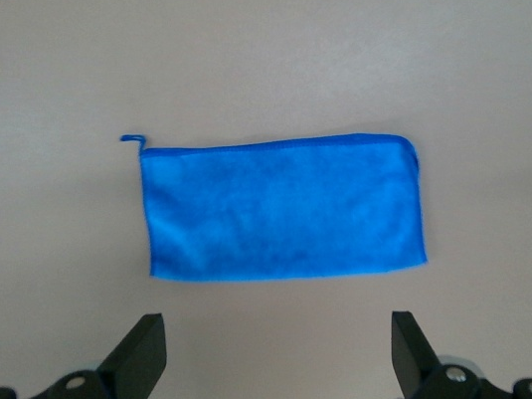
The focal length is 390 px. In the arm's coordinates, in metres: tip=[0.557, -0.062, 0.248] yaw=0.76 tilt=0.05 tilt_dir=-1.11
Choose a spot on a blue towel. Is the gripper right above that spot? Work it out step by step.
Blue towel: at (282, 209)
Spot straight below the gripper: (294, 199)
Error right in the picture ≈ -0.012 m
Error up in the picture ≈ -0.012 m
Picture right, in the arm's axes = (cos(yaw), sin(yaw)) = (cos(0.76), sin(0.76)) = (0.725, 0.689)
Picture up, in the arm's axes = (-sin(yaw), cos(yaw)) = (-0.689, 0.725)
Move = error right * picture right + error up * picture up = -0.012 * (0.725, 0.689) + (-0.012) * (-0.689, 0.725) = (0.000, -0.017) m
Target = tip + move = (0.557, -0.062) + (0.000, -0.017) = (0.557, -0.079) m
Distance to move = sqrt(0.000^2 + (-0.017)^2) = 0.017 m
Lined up (within 0.02 m)? 0.017 < 0.02, so yes
